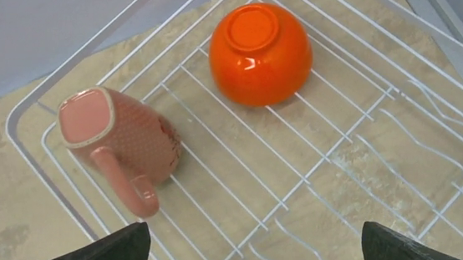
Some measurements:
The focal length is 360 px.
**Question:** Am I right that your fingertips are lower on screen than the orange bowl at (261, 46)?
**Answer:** yes

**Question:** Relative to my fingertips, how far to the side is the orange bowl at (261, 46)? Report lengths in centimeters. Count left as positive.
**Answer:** -0.7

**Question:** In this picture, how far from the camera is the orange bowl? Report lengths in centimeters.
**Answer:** 33.5

